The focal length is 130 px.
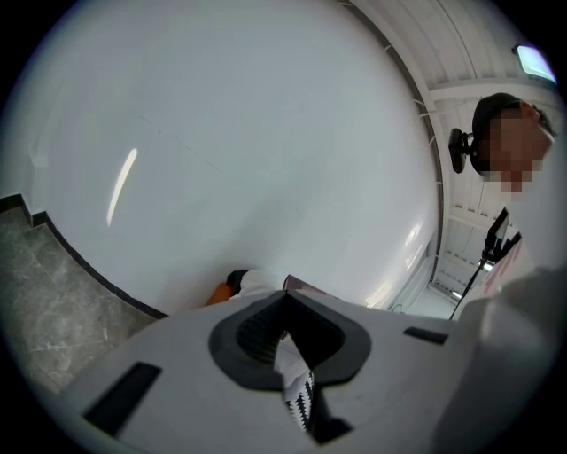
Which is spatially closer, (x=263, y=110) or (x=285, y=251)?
(x=263, y=110)

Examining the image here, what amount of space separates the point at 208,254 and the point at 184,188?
27.3cm

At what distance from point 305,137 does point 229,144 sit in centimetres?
29.9

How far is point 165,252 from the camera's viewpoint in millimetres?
440

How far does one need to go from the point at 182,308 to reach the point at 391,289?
2058 mm

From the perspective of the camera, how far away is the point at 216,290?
0.531m

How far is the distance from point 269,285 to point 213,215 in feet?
1.097

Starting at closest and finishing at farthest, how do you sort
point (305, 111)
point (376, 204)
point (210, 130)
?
point (210, 130)
point (305, 111)
point (376, 204)

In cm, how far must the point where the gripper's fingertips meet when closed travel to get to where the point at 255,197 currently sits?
43.9

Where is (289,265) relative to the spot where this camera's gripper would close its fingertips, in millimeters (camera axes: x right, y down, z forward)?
(25, 147, 537)

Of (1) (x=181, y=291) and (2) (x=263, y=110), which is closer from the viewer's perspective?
(2) (x=263, y=110)

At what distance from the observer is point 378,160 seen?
0.652 meters

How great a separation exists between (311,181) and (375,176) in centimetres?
44.8

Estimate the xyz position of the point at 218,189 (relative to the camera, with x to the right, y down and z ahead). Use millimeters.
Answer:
(-233, -131, 451)

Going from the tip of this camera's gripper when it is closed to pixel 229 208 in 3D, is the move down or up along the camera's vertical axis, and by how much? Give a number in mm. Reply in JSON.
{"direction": "up", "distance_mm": 116}

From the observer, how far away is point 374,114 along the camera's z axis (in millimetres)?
554

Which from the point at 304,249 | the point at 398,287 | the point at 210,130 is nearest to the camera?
the point at 210,130

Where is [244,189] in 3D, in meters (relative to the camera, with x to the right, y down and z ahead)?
(-0.141, -0.135, 0.482)

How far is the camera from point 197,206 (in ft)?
1.448

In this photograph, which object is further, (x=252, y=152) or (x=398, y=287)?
(x=398, y=287)

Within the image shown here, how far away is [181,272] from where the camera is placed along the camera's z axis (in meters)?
0.483

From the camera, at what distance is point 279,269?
635mm

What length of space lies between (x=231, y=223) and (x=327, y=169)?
0.475 m

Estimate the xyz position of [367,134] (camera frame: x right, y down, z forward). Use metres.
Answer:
(0.462, -0.499, 0.576)

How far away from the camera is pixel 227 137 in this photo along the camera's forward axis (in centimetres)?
40.6

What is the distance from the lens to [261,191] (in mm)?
504

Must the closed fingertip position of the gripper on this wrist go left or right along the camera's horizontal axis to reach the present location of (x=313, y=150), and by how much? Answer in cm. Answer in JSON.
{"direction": "right", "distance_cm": 12.1}
